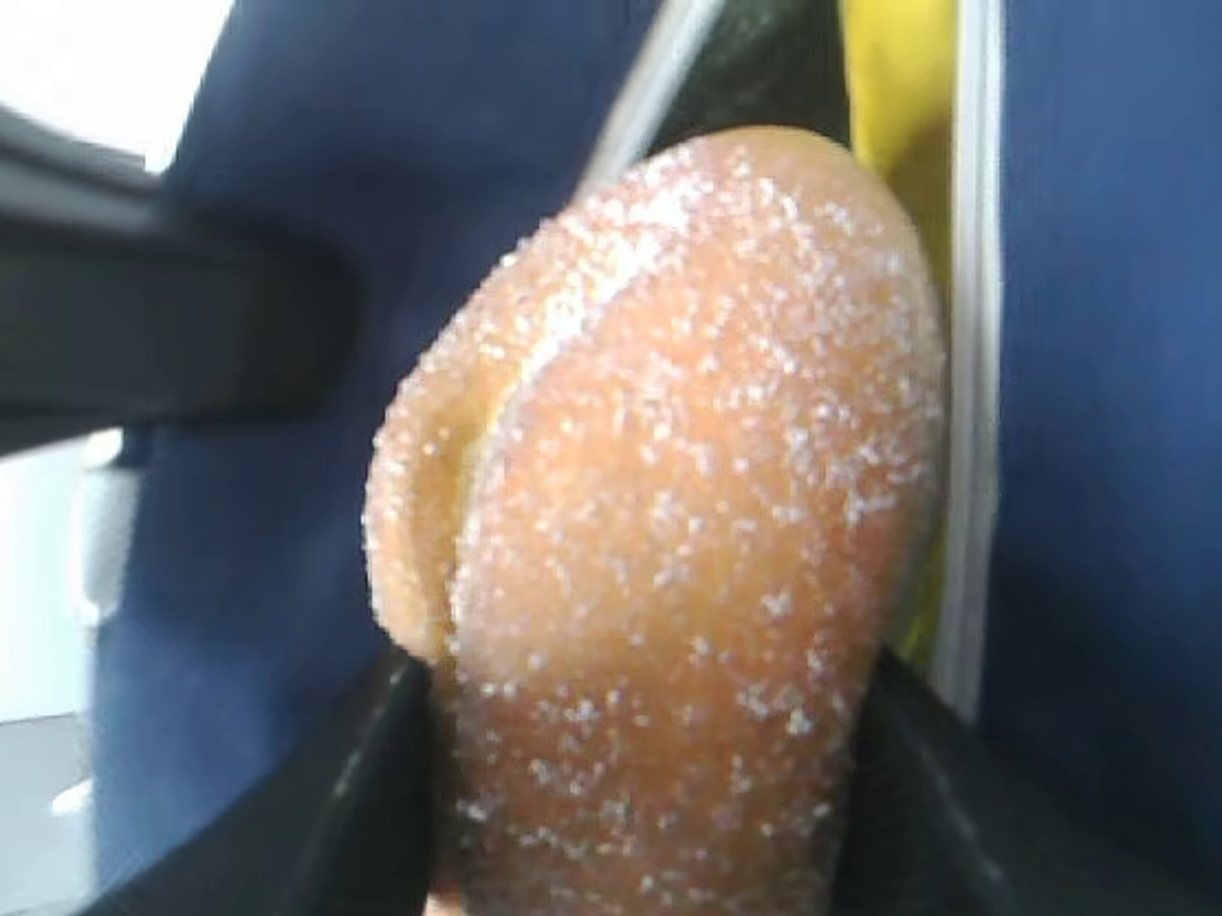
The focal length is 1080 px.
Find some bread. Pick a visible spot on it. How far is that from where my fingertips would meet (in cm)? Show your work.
Where the fingertips would meet: pixel (630, 715), depth: about 12.1 cm
Bread: pixel (659, 573), depth: about 9.3 cm
Ahead = object depth - fingertip depth = 9.3 - 12.1 = -2.8 cm
Right of the fingertips: about 0.3 cm
Down from the fingertips: about -1.8 cm
Distance = sqrt(ahead^2 + right^2 + down^2) = sqrt((-2.8)^2 + 0.3^2 + (-1.8)^2) = 3.3 cm
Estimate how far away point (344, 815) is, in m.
0.083
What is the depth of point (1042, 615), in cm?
10.9
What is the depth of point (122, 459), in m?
0.146
